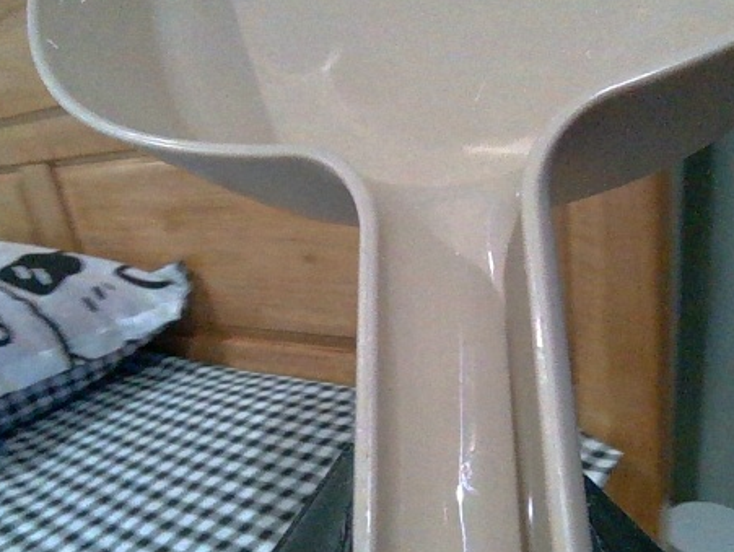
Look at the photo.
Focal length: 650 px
Query: For the log: distance between the point at x=412, y=232 and the dustpan @ x=446, y=44, in millimetres? Format: JSON
Result: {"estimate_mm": 106}
Query: What's the spatial distance between the point at x=274, y=409 and the point at x=502, y=438, in millimetres? Format: JSON
Result: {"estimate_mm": 568}
Query: Who's farther from the camera here, the point at x=406, y=456 or the dustpan @ x=446, y=44? Format: JSON
Result: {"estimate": "dustpan @ x=446, y=44"}
Query: Please tell me the depth of the point at x=635, y=254 as seen from the camera. Use millimetres. Format: JSON
Result: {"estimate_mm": 488}
Query: Say which is nearer to the lens: the point at x=502, y=438 or the point at x=412, y=232. Format: JSON
Result: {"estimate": "point at x=502, y=438"}
Query: What's the straight distance from the point at x=406, y=456 over to the point at x=59, y=279, in millimetres? Format: JSON
Result: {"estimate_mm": 714}
